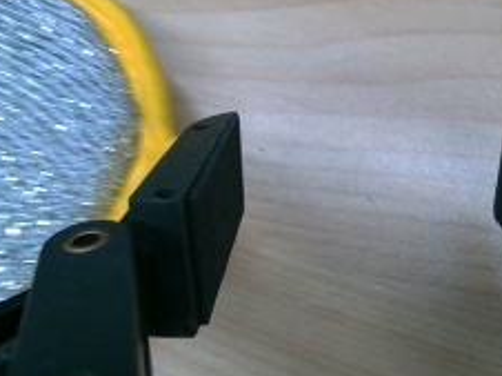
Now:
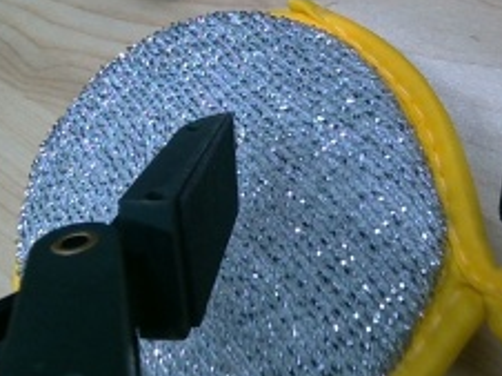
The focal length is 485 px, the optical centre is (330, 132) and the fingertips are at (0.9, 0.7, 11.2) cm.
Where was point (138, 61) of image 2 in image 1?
out of view
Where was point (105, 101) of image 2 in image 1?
out of view
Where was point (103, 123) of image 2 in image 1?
out of view
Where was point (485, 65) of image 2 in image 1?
[209, 11]
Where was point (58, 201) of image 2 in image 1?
out of view
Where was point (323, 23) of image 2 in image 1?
out of view
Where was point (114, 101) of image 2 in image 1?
out of view
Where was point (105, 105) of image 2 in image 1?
out of view
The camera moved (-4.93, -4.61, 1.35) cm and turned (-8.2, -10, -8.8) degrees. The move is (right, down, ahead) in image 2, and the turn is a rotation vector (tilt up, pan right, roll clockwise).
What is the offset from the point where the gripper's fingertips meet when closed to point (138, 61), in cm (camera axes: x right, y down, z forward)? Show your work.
Same point in image 1: out of view, so can't triangulate
Depth by eye ≈ 12.9 cm
Right of the camera = (x − centre x) × depth / focal length = (138 − 330) × 12.9 / 485 = -5.1 cm
Down from the camera = (y − centre y) × depth / focal length = (61 − 132) × 12.9 / 485 = -1.9 cm
From the fingertips = (right, down, depth) − fingertips = (-5.1, -1.9, 12.9) − (0.9, 0.7, 11.2) = (-6.0, -2.6, 1.7) cm
If I closed now, would that point be between the fingertips? no
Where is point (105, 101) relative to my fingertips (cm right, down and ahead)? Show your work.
Same point in image 1: out of view, so can't triangulate
Depth by eye ≈ 12.7 cm
Right of the camera = (x − centre x) × depth / focal length = (105 − 330) × 12.7 / 485 = -5.9 cm
Down from the camera = (y − centre y) × depth / focal length = (101 − 132) × 12.7 / 485 = -0.8 cm
From the fingertips = (right, down, depth) − fingertips = (-5.9, -0.8, 12.7) − (0.9, 0.7, 11.2) = (-6.8, -1.5, 1.5) cm
If I closed now, would that point be between the fingertips? no
